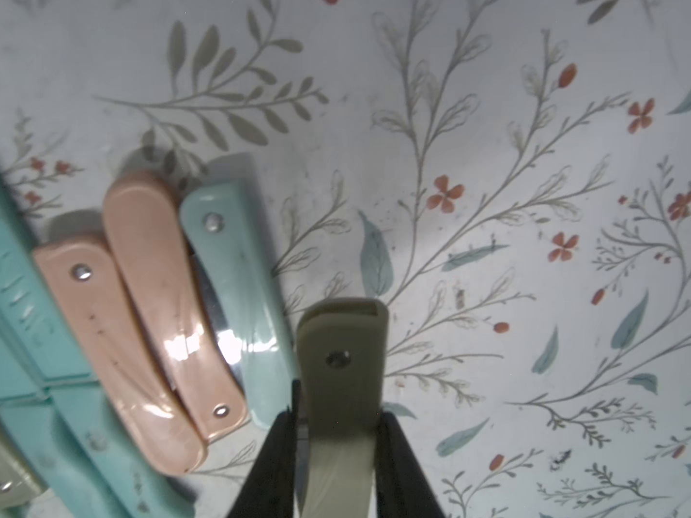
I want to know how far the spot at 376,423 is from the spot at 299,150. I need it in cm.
8.2cm.

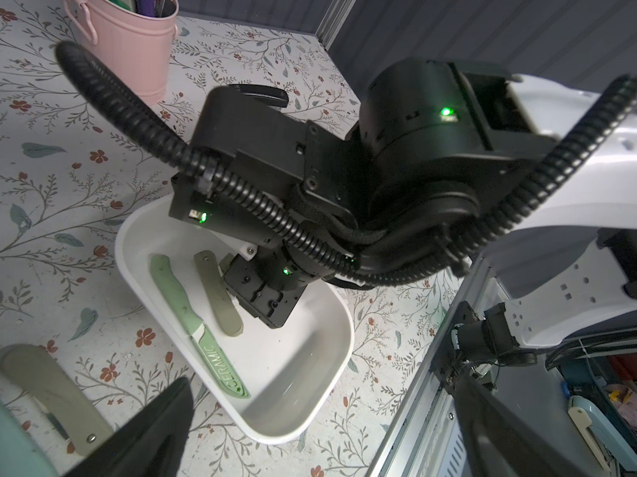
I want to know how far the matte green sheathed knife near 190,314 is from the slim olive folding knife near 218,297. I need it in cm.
3.5cm.

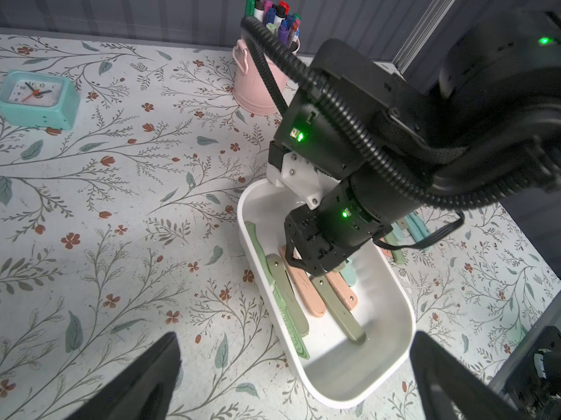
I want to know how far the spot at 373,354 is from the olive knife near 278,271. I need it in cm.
14.7cm.

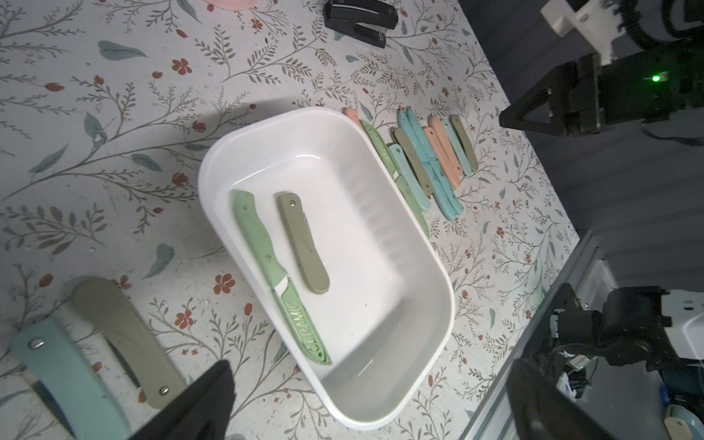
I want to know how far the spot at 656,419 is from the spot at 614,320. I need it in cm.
41.2cm.

